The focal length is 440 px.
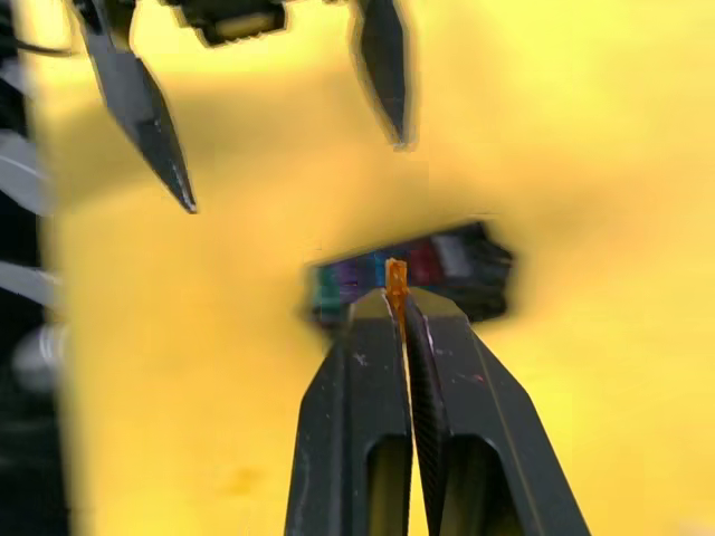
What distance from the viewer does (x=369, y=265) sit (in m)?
0.20

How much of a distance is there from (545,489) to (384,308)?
0.04 meters

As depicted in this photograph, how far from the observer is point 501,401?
0.208ft

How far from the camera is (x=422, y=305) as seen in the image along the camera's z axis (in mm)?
83

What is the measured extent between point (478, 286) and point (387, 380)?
138 mm

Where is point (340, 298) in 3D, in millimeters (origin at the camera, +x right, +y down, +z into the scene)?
(-9, 15, 193)

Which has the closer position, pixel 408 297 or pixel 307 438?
pixel 307 438

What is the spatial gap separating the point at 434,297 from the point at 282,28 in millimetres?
149

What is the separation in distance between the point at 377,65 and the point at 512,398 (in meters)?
0.14

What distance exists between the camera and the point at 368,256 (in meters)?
0.20

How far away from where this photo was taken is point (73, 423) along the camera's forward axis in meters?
0.22

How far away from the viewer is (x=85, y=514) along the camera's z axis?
7.73 inches

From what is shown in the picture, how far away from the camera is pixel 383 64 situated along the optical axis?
16.1cm

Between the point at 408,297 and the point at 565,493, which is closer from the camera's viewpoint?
the point at 565,493

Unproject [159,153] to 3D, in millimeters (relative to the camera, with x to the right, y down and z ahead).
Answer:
(-66, -37, 140)

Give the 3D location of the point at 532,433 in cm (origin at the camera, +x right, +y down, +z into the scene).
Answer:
(2.5, 2.4, 6.1)

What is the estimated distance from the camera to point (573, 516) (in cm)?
5.3

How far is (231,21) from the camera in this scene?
0.17 metres

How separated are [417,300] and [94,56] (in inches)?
5.50
